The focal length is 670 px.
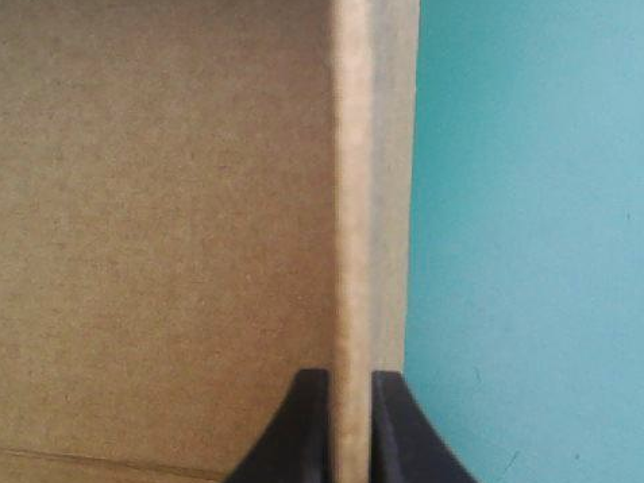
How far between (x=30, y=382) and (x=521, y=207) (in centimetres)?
37.9

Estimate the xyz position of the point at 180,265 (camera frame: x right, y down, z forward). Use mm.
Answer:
(-40, 7, 189)

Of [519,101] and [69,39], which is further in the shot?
[519,101]

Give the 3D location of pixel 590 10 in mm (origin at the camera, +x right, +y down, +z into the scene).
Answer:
(223, -192, 552)

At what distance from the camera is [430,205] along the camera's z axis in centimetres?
50.7

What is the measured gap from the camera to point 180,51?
0.18 meters

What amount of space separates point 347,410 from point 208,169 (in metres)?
0.10

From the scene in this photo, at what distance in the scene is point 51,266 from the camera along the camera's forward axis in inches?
7.73

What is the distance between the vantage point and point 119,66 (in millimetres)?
183

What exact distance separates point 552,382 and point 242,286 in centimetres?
31.5

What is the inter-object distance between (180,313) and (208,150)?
47 mm

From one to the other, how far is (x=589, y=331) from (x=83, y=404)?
35.1cm

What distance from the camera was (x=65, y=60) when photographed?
7.31 inches

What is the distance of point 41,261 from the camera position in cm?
19.7

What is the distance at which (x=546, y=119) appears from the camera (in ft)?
1.70

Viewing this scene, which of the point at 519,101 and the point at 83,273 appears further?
the point at 519,101

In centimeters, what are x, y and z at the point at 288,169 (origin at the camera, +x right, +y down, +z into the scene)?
(-0.9, -1.9, 17.9)

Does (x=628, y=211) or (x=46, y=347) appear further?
(x=628, y=211)

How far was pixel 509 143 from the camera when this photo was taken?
0.52 metres

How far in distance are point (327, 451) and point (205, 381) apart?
0.10 m

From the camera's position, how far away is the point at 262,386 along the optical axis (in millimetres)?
188
